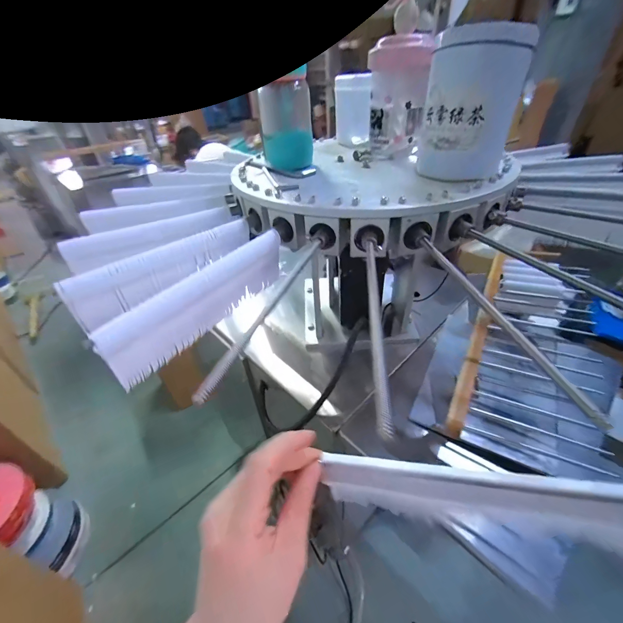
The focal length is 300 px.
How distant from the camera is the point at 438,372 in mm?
538

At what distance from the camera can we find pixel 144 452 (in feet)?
4.742

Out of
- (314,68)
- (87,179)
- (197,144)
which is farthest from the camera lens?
(197,144)

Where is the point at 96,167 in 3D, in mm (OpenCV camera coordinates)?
(-1211, -813, 1678)

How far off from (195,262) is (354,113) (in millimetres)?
399

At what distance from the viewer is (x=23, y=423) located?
138.4cm

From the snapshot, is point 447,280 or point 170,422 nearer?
point 447,280

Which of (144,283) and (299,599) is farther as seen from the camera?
(299,599)

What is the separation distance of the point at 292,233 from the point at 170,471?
1.552 m

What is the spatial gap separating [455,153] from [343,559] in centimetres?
130.4

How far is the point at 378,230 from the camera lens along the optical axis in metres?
0.320

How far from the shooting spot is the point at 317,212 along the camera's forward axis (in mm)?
326

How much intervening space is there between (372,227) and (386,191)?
0.057 m

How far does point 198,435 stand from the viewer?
156.0cm

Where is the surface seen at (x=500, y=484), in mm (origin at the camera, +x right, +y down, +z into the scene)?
(117, 106, 184)

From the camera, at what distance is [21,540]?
1005 millimetres

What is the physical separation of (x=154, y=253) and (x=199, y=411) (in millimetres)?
1489

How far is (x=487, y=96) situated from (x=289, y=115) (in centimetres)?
26.3

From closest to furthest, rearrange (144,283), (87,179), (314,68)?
(144,283) < (314,68) < (87,179)

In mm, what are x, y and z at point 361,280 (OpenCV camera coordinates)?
(104, -65, 624)

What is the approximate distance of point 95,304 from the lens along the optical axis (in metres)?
0.304

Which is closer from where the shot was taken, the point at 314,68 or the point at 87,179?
the point at 314,68

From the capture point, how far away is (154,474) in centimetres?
143.1
